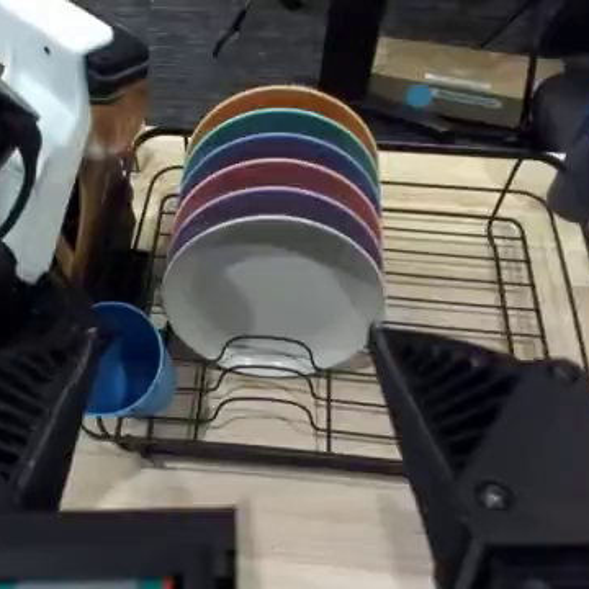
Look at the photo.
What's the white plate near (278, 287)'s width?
17.2 cm.
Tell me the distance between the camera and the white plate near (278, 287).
48.0 cm.
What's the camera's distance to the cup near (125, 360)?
45.6 cm.
